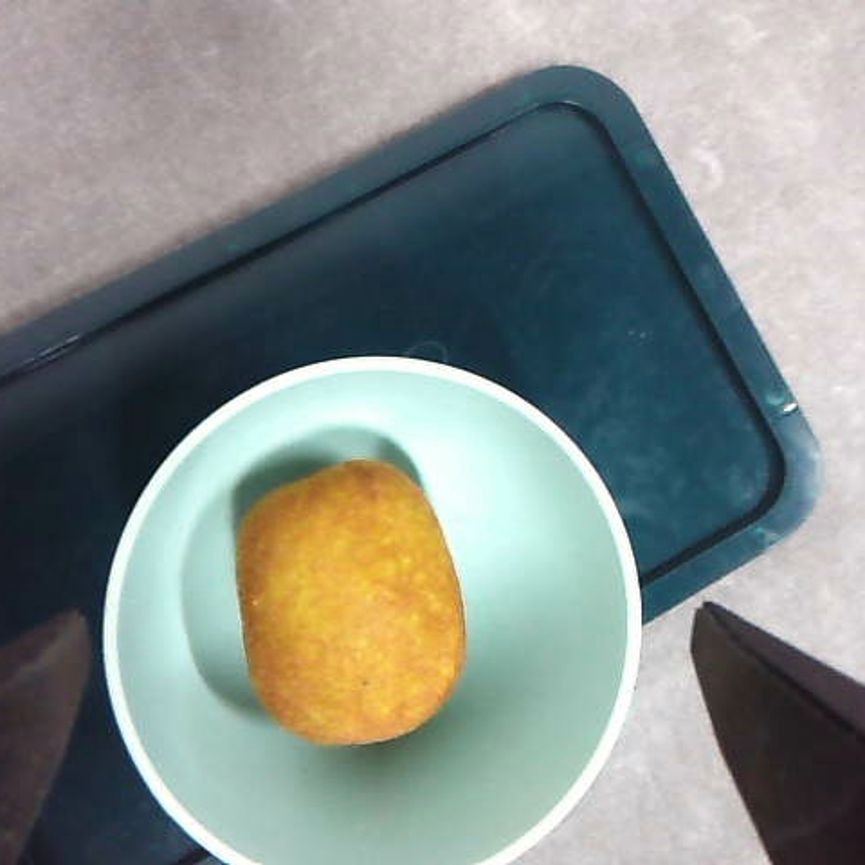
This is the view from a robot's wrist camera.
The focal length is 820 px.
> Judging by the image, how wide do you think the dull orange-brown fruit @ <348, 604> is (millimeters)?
56 mm
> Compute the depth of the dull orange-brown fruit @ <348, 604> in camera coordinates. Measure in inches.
7.7 in
